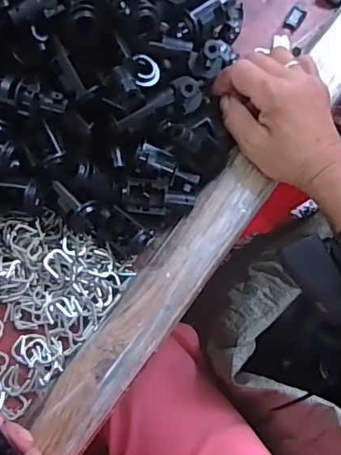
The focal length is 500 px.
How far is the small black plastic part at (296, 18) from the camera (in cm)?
43.0
